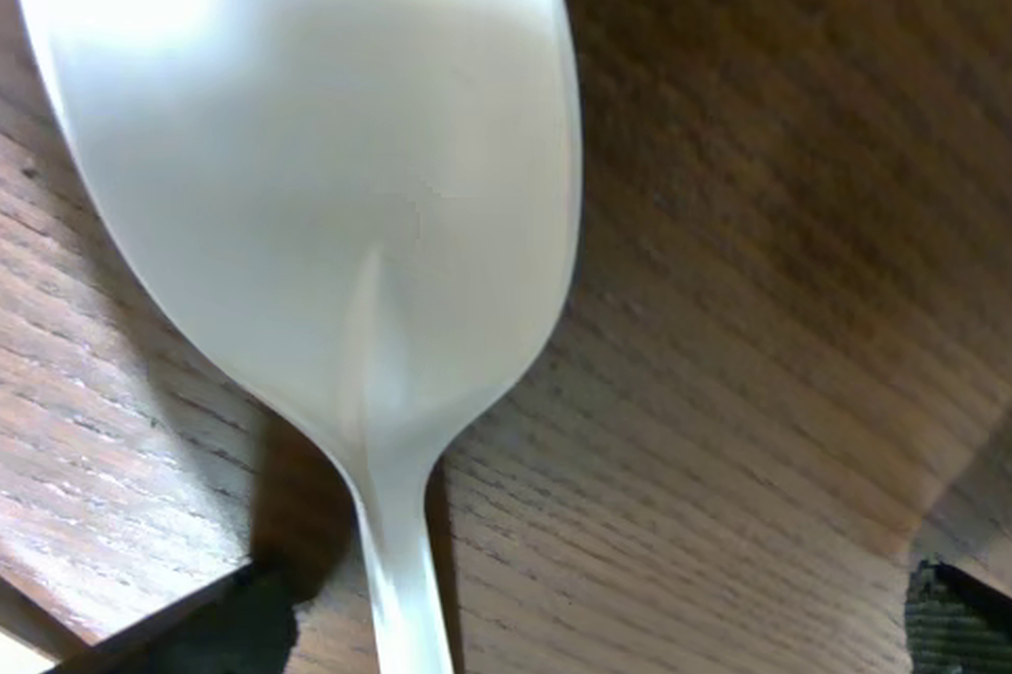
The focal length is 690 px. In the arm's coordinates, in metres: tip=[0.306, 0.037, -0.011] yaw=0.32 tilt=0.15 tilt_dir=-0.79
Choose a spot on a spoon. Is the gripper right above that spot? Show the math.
Spoon: pixel (322, 127)
Spot straight below the gripper: (583, 580)
Offset right in the image ≈ -0.023 m
Offset up in the image ≈ 0.065 m
Image right, in the arm's axes = (cos(yaw), sin(yaw)) = (cos(0.32), sin(0.32)) = (0.949, 0.315)
Image up, in the arm's axes = (-sin(yaw), cos(yaw)) = (-0.315, 0.949)
Move = offset right × image right + offset up × image up = -0.023 × (0.949, 0.315) + 0.065 × (-0.315, 0.949) = (-0.042, 0.054) m
Goal = tip + move = (0.306, 0.037) + (-0.042, 0.054) = (0.264, 0.091) m
Length of the move = √((-0.042)² + 0.054²) = 0.068 m
Lined up (within 0.02 m)? 0.068 ≥ 0.02, so no
